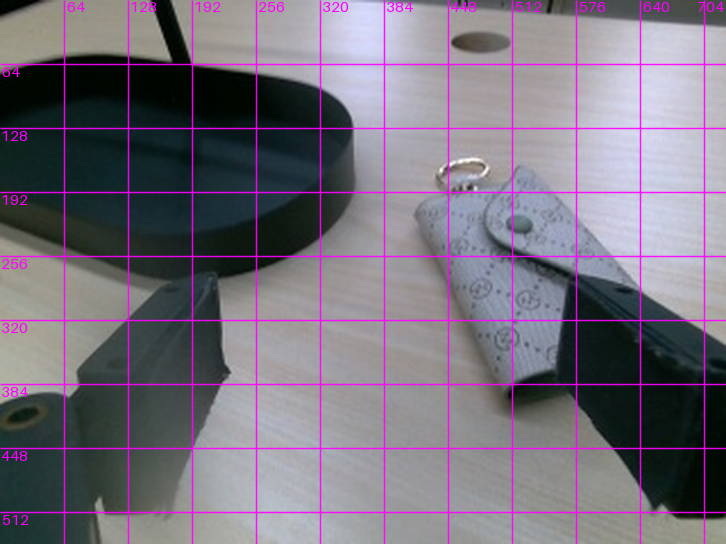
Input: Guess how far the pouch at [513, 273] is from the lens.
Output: ~19.3 centimetres.
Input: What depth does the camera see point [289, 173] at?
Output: ~28.3 centimetres.
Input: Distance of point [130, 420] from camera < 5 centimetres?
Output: No.
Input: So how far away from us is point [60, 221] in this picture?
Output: ~23.1 centimetres.
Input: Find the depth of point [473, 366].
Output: ~19.0 centimetres.
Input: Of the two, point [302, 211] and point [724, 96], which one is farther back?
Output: Point [724, 96].
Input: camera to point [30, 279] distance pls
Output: ~23.5 centimetres.
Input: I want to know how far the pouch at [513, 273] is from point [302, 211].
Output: ~9.7 centimetres.
